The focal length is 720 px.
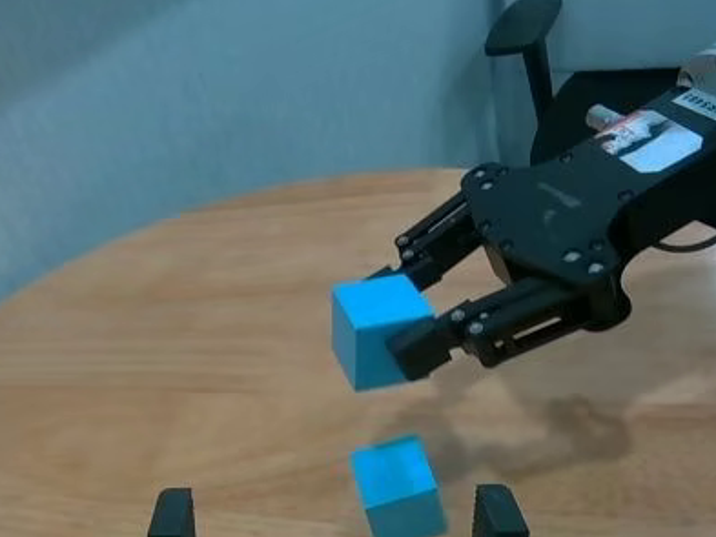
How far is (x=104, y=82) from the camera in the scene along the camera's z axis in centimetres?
60.5

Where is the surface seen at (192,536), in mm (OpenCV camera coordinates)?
(-38, 62, 159)

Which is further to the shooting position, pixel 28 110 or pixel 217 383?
pixel 28 110

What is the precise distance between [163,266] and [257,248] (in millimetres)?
72

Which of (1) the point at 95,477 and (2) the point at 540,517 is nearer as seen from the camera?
(2) the point at 540,517

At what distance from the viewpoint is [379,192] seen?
0.53 metres

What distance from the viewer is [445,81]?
122.4 centimetres

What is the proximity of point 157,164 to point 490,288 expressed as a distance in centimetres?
38.6

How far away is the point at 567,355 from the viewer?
358 millimetres

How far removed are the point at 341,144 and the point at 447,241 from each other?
2.250 feet

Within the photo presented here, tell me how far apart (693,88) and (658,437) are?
142 mm

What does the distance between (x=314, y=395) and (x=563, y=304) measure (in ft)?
0.55

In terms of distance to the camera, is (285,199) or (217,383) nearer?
(217,383)

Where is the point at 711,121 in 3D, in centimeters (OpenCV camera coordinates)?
(12.4, -5.2, 26.8)

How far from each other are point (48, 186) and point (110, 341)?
0.611 feet

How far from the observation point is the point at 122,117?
2.059 feet

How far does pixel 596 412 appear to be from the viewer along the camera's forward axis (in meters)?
0.33

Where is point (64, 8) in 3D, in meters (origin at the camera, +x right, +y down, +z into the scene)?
(-0.234, -0.208, 0.562)

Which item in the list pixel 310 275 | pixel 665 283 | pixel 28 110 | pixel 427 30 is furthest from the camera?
pixel 427 30

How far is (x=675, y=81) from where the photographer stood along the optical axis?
1.27 m

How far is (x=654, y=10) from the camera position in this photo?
126.0 centimetres

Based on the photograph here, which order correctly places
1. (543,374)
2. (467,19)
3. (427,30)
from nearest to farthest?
(543,374)
(427,30)
(467,19)

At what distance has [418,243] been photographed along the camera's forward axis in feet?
0.96
